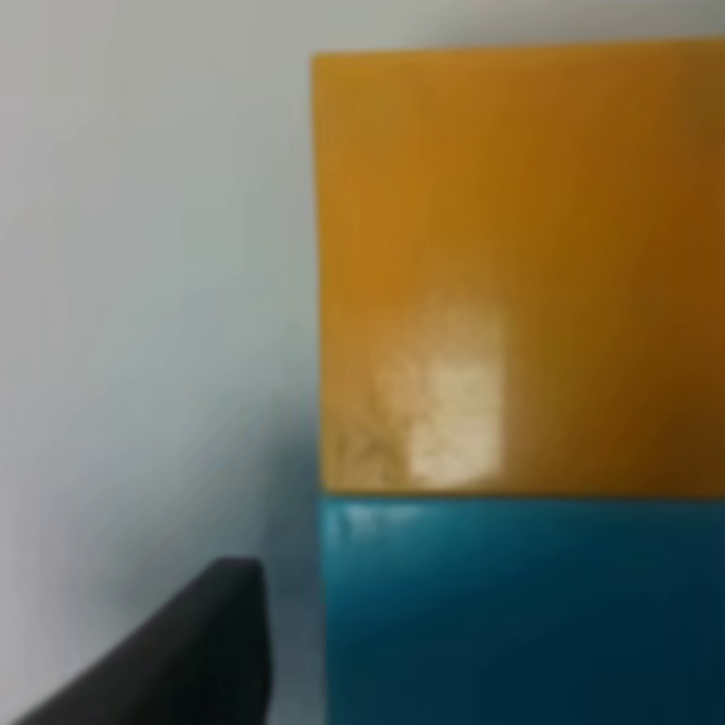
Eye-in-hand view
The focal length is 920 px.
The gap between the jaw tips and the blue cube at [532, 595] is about three centimetres.
